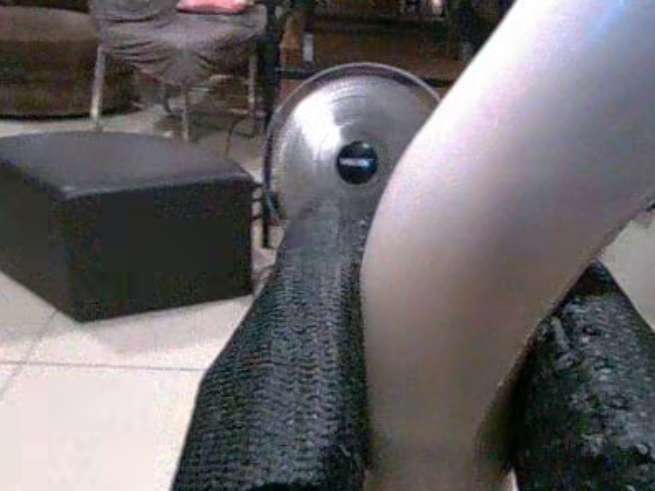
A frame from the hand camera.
**Question:** Which is farther from the spot the photo was taken from, the surface at <363, 146> or the surface at <477, 354>?
**Answer:** surface at <363, 146>

**Question:** Range to the surface at <460, 210>? Use mm.
**Answer:** 63

**Question:** Estimate the distance between the camera and the surface at <65, 314>. Use mm.
**Answer:** 1321

**Question:** Quick one: depth of the surface at <538, 301>? Use mm.
**Answer:** 64

